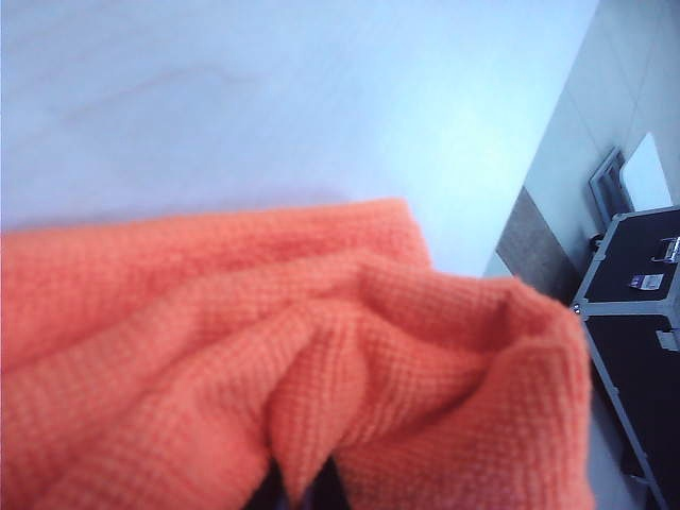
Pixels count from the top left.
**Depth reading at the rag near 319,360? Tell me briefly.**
About 3.3 inches.

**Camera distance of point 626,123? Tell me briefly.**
Close to 101.5 inches.

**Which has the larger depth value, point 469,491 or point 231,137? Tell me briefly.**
It's point 231,137.

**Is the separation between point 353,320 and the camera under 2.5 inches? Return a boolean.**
false

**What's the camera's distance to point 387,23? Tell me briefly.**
That's 5.5 inches.

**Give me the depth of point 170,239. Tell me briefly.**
Depth: 3.4 inches.

